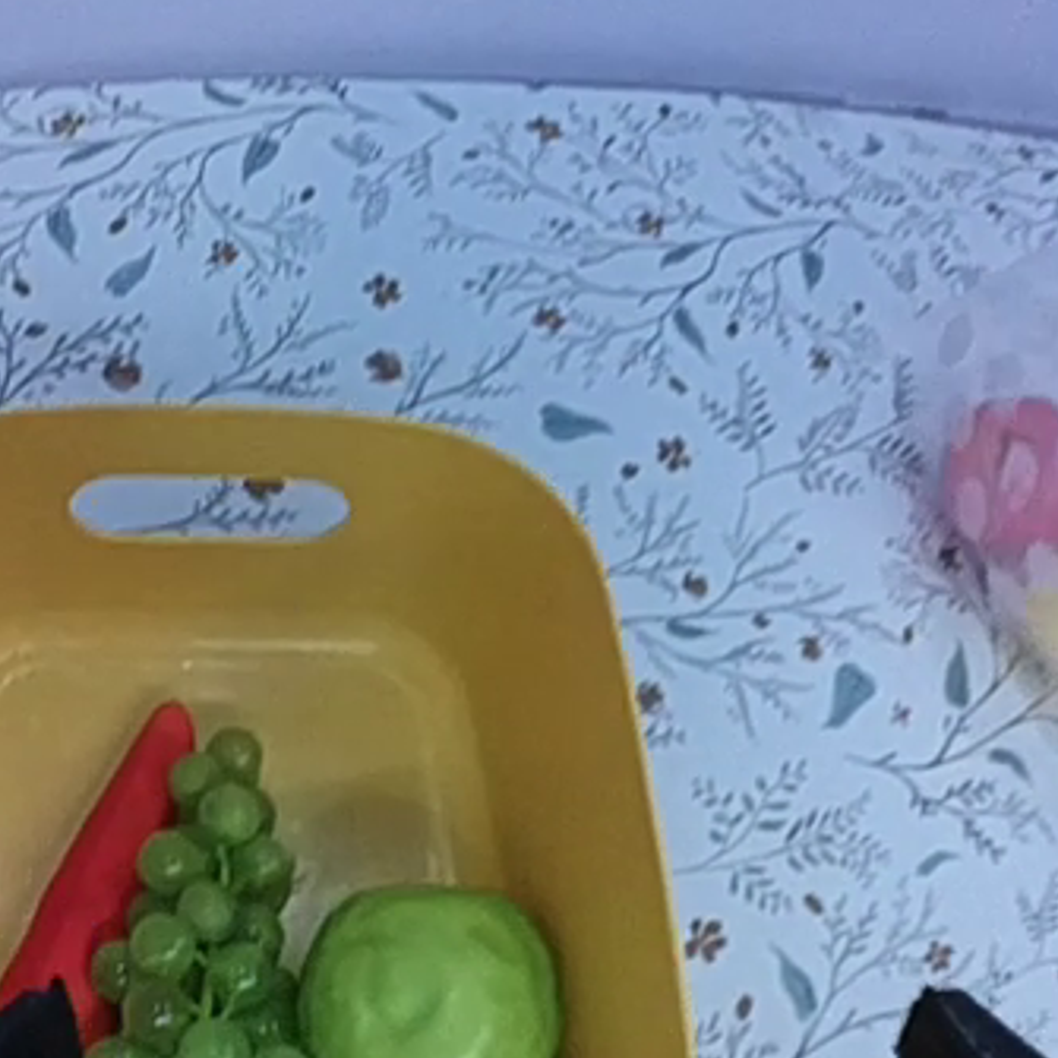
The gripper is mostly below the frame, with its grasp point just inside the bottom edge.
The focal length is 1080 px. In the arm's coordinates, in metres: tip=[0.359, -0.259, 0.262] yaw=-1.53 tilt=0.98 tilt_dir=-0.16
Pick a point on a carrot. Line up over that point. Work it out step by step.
Carrot: pixel (86, 873)
Where the gripper would land: (288, 1048)
Error right in the picture ≈ -0.059 m
Error up in the picture ≈ 0.047 m
Picture right, in the arm's axes = (cos(yaw), sin(yaw)) = (cos(-1.53), sin(-1.53)) = (0.041, -0.999)
Picture up, in the arm's axes = (-sin(yaw), cos(yaw)) = (0.999, 0.041)
Move = error right * picture right + error up * picture up = -0.059 * (0.041, -0.999) + 0.047 * (0.999, 0.041) = (0.045, 0.061) m
New position = tip + move = (0.359, -0.259) + (0.045, 0.061) = (0.404, -0.198) m
Length of the move = sqrt(0.045^2 + 0.061^2) = 0.076 m
Lined up to begin with (within 0.02 m)? 0.076 >= 0.02, so no
